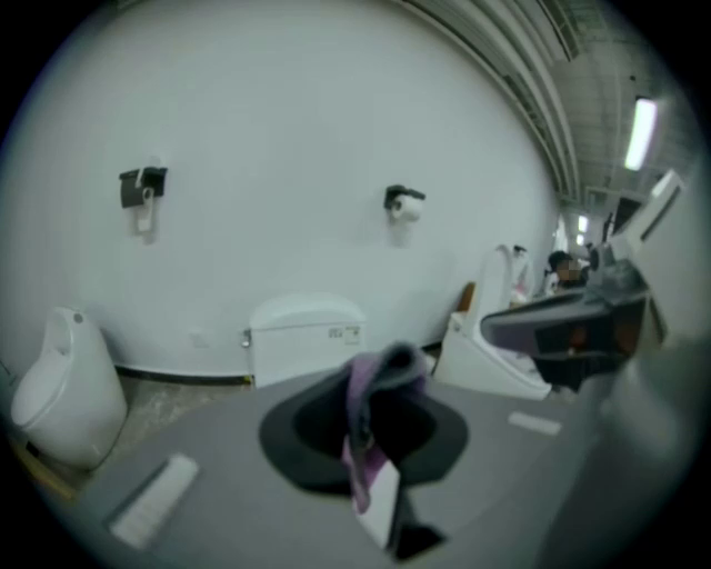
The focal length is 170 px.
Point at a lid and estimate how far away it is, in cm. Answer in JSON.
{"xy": [290, 311], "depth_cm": 45.6}
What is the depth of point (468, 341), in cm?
78.8
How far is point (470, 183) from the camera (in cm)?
87.1
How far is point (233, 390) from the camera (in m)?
0.73
